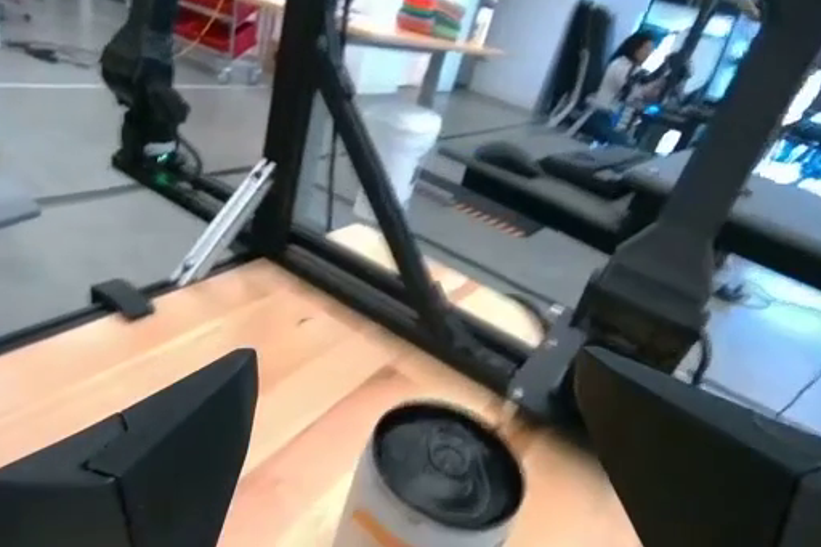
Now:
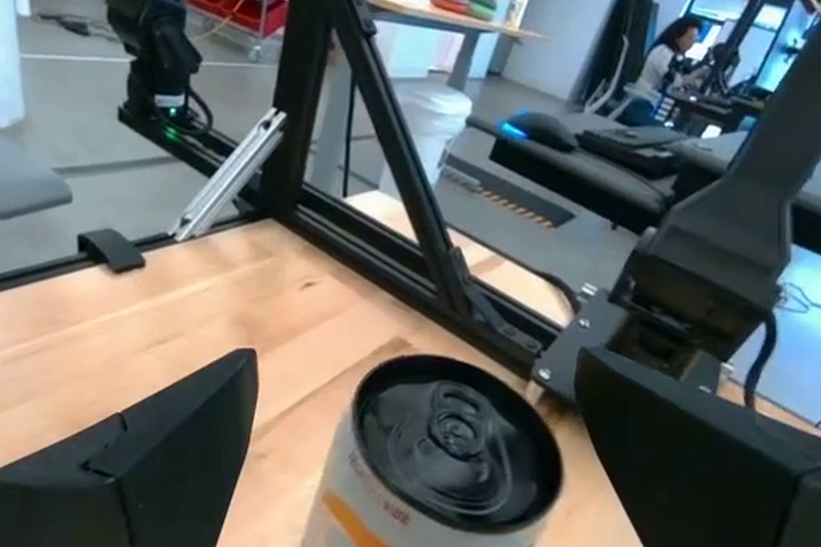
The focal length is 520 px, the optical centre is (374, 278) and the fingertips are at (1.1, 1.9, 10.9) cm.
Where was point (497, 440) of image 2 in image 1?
[478, 461]
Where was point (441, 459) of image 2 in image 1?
[439, 479]
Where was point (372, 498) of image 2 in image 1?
[393, 511]
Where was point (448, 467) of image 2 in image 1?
[444, 485]
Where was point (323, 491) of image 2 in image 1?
[351, 510]
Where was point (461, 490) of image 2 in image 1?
[454, 500]
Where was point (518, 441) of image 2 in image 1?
[493, 463]
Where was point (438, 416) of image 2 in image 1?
[435, 447]
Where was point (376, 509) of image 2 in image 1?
[395, 518]
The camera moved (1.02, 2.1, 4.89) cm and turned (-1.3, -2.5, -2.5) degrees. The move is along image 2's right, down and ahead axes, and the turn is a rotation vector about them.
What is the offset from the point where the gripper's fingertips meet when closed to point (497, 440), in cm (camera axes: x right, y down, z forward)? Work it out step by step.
In image 1: (478, 461)
Lens distortion: small, but the point shifts too little to triangulate reliably
Depth by eye ≈ 13.0 cm
Right of the camera = (x - centre x) × depth / focal length = (497 - 374) × 13.0 / 520 = 3.1 cm
Down from the camera = (y - centre y) × depth / focal length = (440 - 278) × 13.0 / 520 = 4.0 cm
From the fingertips = (right, down, depth) - fingertips = (3.1, 4.0, 13.0) - (1.1, 1.9, 10.9) = (2.0, 2.1, 2.1) cm
Between the fingers? no
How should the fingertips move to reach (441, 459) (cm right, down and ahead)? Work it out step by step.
In image 1: (439, 479)
Lens distortion: small
With the camera's turn undone = (439, 479) rotated by (1.3, 2.5, 2.5) degrees = (453, 470)
Shift in x = 453 - 441 = 12 px
Pixels from centre = 453 - 374 = 79 px
Depth = (focal length × move right - pixels from centre × move ahead) / shift = (520 × 1.02 - 79 × 4.89) / 12 = (530.4 - 386.31) / 12 = 144.09 / 12 = 12.0 cm
Right of the camera = (x - centre x) × depth / focal length = (441 - 374) × 12.0 / 520 = 1.5 cm
Down from the camera = (y - centre y) × depth / focal length = (459 - 278) × 12.0 / 520 = 4.2 cm
From the fingertips = (right, down, depth) - fingertips = (1.5, 4.2, 12.0) - (1.1, 1.9, 10.9) = (0.4, 2.3, 1.1) cm
Between the fingers? no
